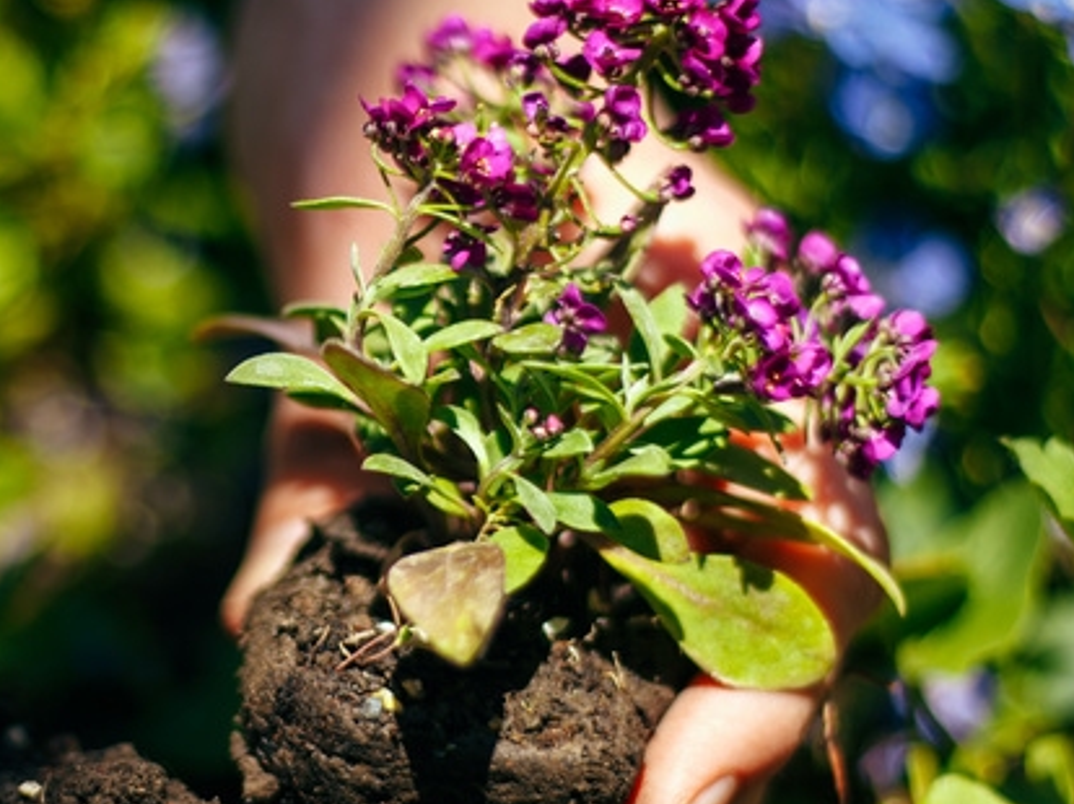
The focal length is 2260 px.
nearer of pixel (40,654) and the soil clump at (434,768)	the soil clump at (434,768)
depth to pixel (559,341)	0.339 meters
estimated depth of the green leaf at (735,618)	0.339 meters
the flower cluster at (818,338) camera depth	0.341 meters
